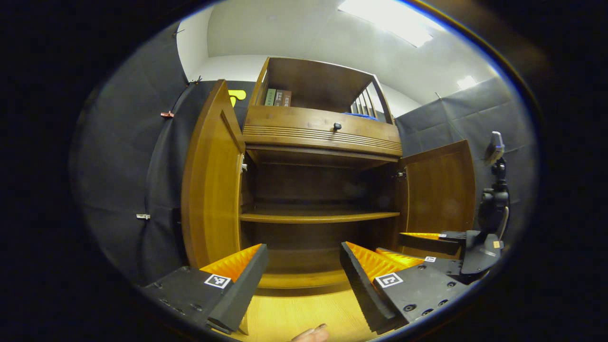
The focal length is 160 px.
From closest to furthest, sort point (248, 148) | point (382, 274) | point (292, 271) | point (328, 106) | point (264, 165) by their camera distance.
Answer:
1. point (382, 274)
2. point (248, 148)
3. point (292, 271)
4. point (264, 165)
5. point (328, 106)

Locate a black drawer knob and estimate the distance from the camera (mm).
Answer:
(337,126), 429 mm

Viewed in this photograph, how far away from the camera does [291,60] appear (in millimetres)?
572

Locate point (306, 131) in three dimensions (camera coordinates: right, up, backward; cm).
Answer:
(1.3, 13.9, -43.3)

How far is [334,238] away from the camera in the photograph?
0.735 meters

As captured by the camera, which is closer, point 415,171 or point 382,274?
point 382,274

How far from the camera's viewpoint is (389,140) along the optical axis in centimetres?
47.4

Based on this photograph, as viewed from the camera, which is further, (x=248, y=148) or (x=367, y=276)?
(x=248, y=148)

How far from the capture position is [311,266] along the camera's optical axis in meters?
0.561

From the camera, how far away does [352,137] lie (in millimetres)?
452

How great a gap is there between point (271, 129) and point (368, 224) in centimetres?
66.2

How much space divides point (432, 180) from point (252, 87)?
4.106ft

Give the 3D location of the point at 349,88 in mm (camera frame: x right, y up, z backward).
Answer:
(291, 586, -760)

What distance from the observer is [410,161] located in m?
0.442

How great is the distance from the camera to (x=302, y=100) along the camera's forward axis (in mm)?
914

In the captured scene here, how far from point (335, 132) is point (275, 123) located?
185mm

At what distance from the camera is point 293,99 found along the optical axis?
898 mm

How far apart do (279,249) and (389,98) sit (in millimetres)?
2307
